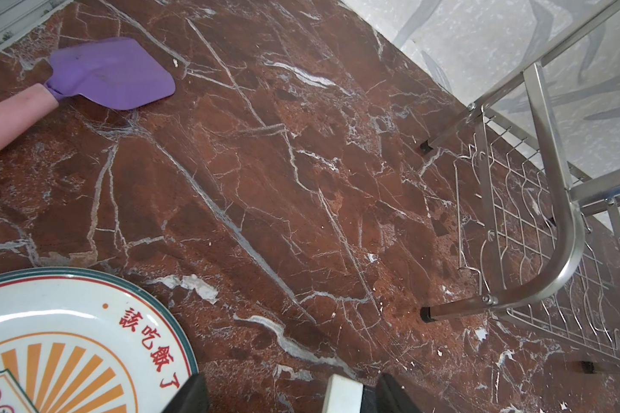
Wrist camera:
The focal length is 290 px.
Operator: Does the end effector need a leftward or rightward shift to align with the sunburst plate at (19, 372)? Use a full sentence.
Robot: Compared with the jaws, the sunburst plate at (19, 372) is off to the left.
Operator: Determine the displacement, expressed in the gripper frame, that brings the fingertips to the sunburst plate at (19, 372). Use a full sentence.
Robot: Go 16.5 cm to the left, 6.3 cm down and 5.9 cm forward.
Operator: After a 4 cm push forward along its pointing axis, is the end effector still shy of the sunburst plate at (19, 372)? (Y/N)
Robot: Y.
